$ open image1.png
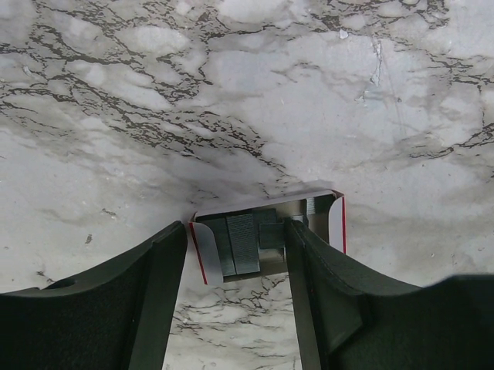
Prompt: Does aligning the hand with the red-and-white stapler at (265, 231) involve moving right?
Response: yes

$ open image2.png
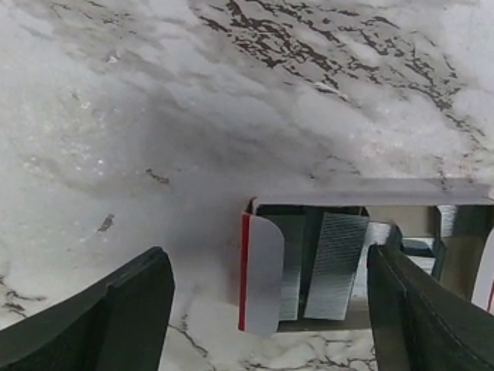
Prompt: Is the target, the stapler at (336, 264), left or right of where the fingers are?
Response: right

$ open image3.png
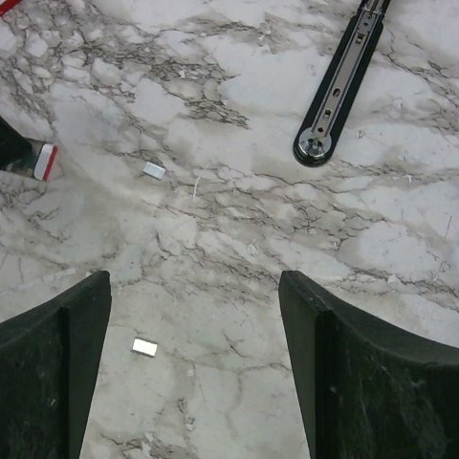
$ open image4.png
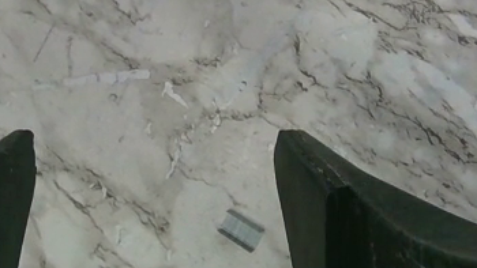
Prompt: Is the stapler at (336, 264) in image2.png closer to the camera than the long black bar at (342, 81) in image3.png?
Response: yes

